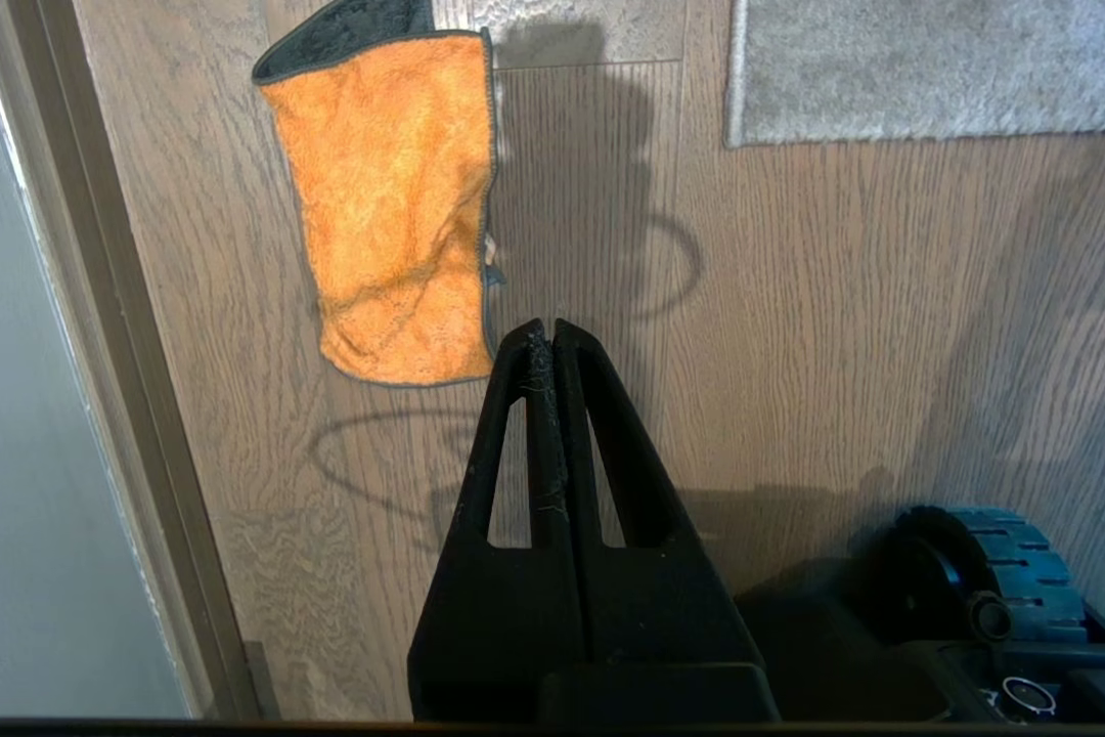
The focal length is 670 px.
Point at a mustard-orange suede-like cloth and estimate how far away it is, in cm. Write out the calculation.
Position in the image: (384, 116)
Edges: (370, 48), (435, 382)
Size in the image = sqrt((435 - 370)^2 + (382 - 48)^2) = 340 px
Physical size ≈ 22.4 cm
Distance from the camera = focal length * physical size / size in the image = 670 * 22.4 / 340 = 44.1 cm
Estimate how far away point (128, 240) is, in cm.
45.0
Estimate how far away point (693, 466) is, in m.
0.526
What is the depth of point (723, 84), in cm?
41.1
